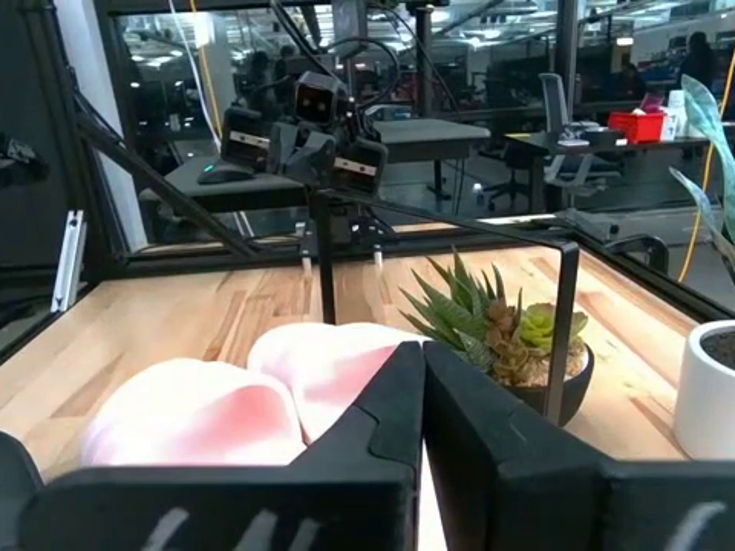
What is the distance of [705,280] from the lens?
0.576 m

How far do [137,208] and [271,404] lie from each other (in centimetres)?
68.2

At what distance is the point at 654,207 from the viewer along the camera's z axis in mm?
3906

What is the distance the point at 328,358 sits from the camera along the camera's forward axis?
27.7 centimetres

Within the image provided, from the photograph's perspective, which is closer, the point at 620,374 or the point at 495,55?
the point at 620,374

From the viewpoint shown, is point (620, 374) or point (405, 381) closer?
point (405, 381)

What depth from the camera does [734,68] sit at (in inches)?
131.87

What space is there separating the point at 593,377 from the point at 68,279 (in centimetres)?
66.8

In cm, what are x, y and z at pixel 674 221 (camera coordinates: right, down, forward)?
(235.5, -41.7, 374.5)

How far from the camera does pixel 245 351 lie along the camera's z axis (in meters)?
0.524

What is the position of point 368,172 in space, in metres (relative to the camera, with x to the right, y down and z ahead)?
(0.001, -0.117, 0.564)

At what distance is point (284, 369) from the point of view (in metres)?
0.287

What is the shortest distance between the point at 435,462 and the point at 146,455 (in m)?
0.182

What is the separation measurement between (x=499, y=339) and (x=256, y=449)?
169 mm

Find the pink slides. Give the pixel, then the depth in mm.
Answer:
(247, 401), 257 mm

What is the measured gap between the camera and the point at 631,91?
3476 millimetres

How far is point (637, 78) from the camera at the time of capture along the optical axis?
11.340ft
